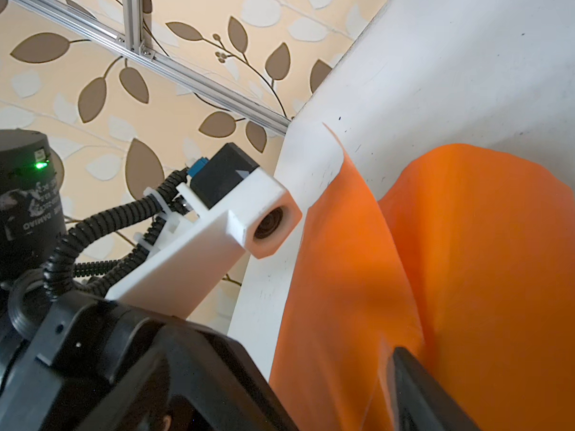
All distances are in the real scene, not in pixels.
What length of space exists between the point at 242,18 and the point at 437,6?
0.399m

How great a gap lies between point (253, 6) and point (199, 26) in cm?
14.6

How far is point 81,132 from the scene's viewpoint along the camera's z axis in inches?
26.61

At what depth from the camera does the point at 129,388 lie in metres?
0.077

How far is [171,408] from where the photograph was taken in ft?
0.362

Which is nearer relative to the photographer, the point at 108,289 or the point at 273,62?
the point at 108,289

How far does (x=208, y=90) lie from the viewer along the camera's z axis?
795 millimetres

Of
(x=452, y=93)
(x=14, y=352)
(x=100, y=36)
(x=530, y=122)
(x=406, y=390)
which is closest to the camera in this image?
(x=406, y=390)

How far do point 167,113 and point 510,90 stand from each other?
28.66 inches

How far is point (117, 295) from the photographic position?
0.443ft

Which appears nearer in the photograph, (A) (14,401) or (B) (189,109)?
(A) (14,401)

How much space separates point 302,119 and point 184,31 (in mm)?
317

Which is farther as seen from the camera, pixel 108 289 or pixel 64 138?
pixel 64 138

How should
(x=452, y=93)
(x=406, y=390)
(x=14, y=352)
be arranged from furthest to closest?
(x=452, y=93), (x=14, y=352), (x=406, y=390)

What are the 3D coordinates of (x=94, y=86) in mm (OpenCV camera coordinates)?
(-448, -282, 704)

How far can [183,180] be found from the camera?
0.171 metres

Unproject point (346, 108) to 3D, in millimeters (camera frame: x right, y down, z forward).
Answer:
(87, -151, 465)

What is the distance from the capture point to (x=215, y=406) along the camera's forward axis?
0.104 meters

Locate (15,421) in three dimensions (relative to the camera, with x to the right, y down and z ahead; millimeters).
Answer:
(-82, 58, 100)

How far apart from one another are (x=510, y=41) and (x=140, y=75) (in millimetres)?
776

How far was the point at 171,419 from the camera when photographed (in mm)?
112

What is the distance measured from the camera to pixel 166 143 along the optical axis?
2.448 ft

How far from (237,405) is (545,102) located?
20.9cm
